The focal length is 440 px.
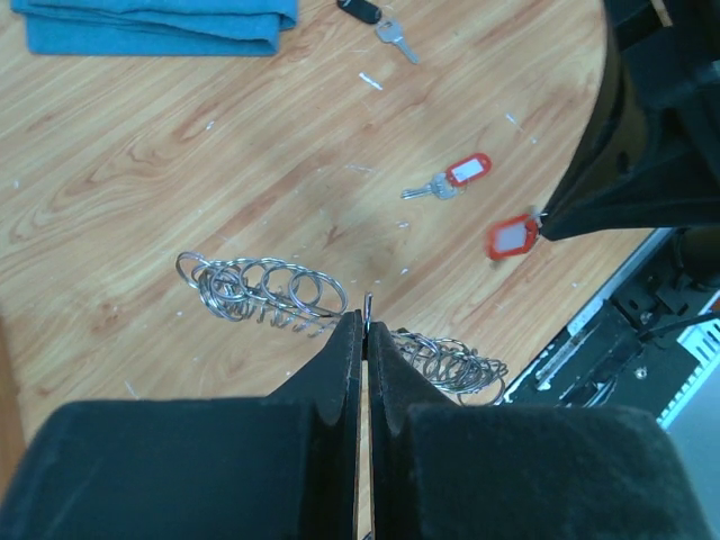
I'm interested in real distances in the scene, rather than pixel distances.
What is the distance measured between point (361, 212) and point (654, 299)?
0.953 ft

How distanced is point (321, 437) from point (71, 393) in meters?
0.385

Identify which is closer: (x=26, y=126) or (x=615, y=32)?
(x=615, y=32)

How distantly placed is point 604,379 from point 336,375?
38.7 cm

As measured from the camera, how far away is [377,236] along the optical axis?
39.6cm

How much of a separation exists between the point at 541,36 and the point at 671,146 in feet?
1.291

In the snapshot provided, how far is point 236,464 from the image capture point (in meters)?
0.032

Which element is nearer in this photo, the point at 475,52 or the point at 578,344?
the point at 578,344

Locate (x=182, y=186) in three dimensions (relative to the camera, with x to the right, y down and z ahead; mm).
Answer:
(-160, -77, 381)

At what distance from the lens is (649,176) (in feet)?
0.541

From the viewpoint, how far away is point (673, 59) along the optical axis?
0.111m

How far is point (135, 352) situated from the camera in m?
0.353

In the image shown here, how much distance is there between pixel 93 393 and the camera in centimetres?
34.4

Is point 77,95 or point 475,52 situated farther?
point 475,52

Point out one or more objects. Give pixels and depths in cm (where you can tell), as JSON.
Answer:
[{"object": "big silvery coiled-wire keyring", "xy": [264, 289]}, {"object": "wooden bench", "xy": [169, 146], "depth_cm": 38.5}]

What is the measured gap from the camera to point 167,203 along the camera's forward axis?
37.6 cm

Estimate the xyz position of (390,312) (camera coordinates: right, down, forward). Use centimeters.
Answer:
(2.1, 3.3, 38.6)

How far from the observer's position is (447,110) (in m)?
0.427
